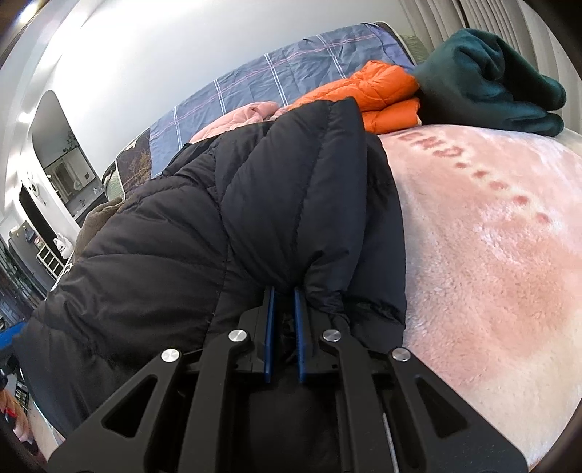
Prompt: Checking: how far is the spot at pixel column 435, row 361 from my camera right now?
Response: Relative to the camera, the spot at pixel column 435, row 361 sits at a depth of 0.077 m.

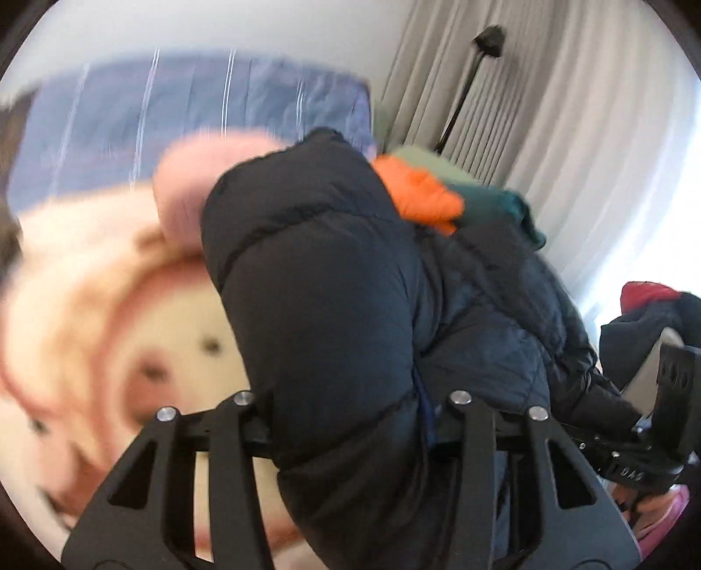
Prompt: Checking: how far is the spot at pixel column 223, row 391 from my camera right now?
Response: Relative to the camera, the spot at pixel column 223, row 391 sits at a depth of 0.161 m.

